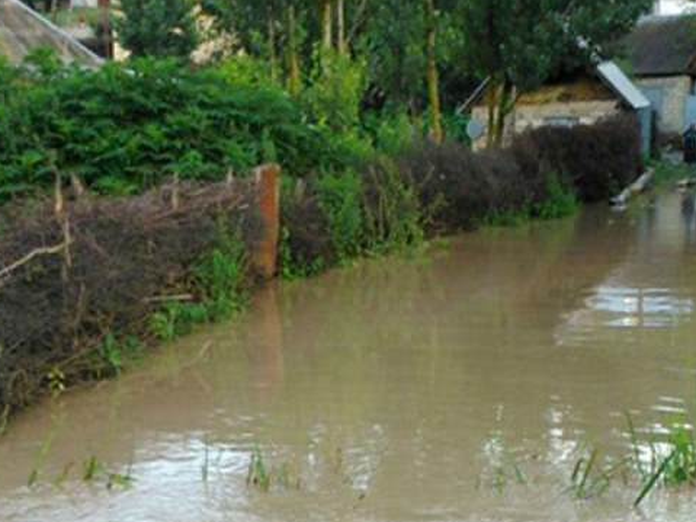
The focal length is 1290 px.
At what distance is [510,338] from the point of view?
12.2 meters

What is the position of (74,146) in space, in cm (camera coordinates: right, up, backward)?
(-344, 145, -1640)

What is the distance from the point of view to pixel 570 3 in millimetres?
23684

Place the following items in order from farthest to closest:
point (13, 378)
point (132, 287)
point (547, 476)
point (132, 287) → point (13, 378) → point (547, 476)

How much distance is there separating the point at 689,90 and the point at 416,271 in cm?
2689

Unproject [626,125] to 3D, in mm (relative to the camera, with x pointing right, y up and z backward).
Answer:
(5714, 2767, -26383)

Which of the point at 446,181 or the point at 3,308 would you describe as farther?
the point at 446,181

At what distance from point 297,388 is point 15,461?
105 inches

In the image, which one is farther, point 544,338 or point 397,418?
point 544,338

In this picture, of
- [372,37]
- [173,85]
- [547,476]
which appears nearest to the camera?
[547,476]

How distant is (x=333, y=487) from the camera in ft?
25.4

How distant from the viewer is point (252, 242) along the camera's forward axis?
555 inches

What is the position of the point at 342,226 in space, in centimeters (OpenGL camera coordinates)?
(-7, 43, -1605)

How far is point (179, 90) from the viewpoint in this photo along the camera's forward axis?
1627cm

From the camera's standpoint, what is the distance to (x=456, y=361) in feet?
36.8

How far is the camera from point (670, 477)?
7437mm

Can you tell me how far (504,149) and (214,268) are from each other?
396 inches

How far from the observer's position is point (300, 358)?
452 inches

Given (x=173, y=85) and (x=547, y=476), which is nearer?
(x=547, y=476)

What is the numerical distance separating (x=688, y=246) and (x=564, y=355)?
7.86 metres

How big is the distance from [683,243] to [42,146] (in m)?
9.17

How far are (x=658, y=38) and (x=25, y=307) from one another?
35.7 meters

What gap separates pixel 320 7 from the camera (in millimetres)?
19124
